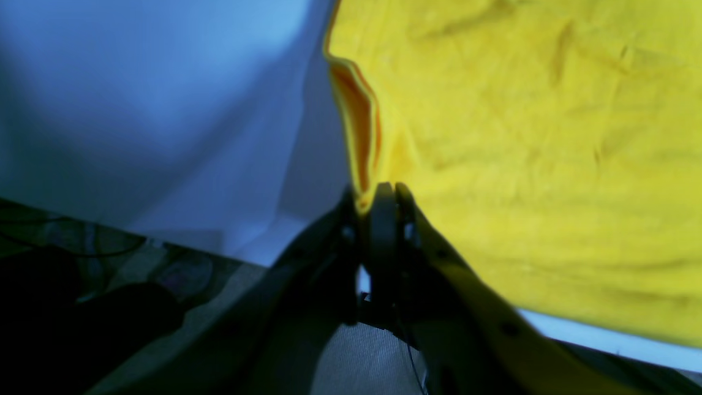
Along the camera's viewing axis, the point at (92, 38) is 14.9 centimeters out.
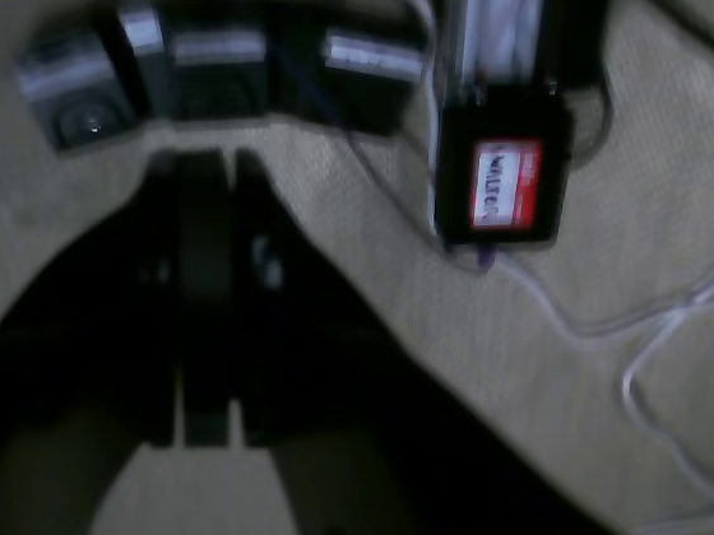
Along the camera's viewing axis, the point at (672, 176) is 74.9 centimeters out.
